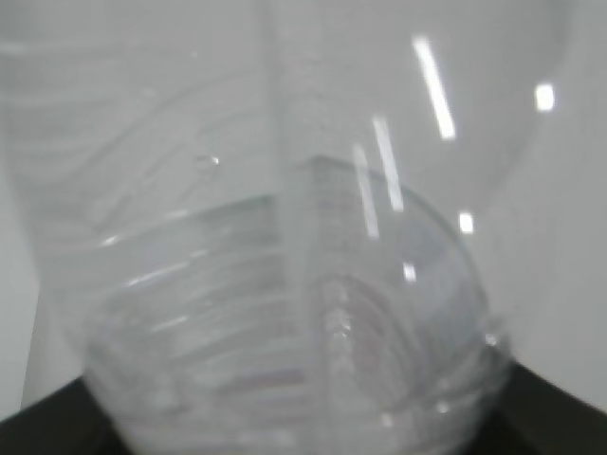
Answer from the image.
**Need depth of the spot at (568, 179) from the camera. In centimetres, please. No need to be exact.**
34 cm

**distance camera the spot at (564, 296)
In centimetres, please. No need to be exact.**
31 cm

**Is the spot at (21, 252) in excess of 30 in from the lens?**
no

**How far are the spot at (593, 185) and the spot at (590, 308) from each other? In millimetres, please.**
85 mm

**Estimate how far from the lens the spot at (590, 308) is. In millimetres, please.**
305 mm

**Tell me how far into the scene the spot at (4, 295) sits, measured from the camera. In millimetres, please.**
371 mm

